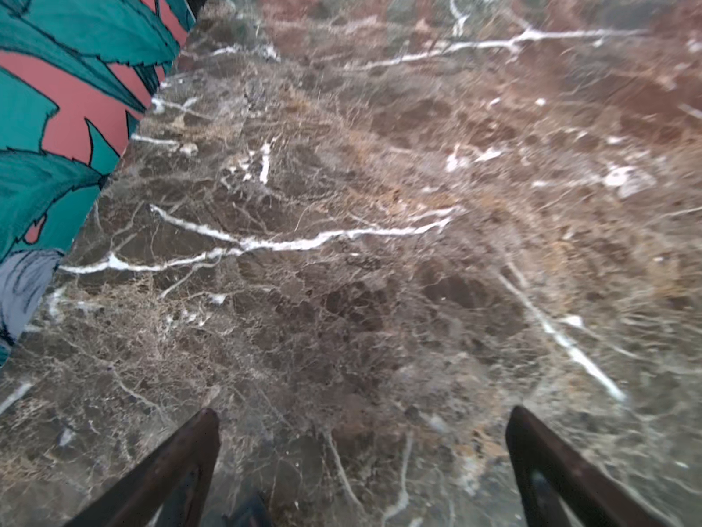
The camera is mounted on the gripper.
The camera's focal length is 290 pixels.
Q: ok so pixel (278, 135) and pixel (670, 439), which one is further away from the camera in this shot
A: pixel (278, 135)
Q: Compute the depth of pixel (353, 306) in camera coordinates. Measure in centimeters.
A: 18.9 cm
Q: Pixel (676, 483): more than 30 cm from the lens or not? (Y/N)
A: N
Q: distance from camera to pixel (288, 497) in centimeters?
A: 15.5 cm
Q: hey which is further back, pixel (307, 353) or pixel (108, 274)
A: pixel (108, 274)
